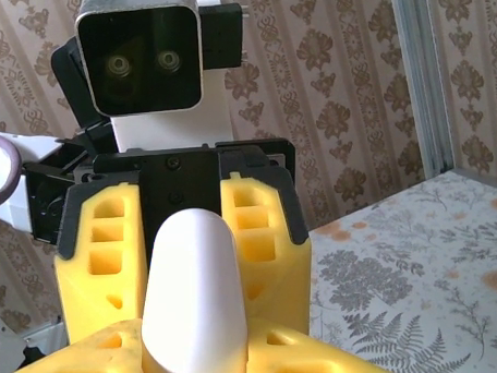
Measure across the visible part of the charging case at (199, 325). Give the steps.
Real size ≈ 2.0 cm
Edges: (142, 325), (246, 325)
Size in pixels = 246 - 142 = 104 px
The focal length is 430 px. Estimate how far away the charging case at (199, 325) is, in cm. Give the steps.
Distance = focal length · real size / size in pixels = 430 · 2.0 / 104 = 8.3 cm
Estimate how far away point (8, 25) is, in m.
0.67
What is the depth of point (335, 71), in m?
0.77
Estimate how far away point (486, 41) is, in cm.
64.3
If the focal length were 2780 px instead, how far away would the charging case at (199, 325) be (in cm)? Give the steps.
Distance = focal length · real size / size in pixels = 2780 · 2.0 / 104 = 53.5 cm
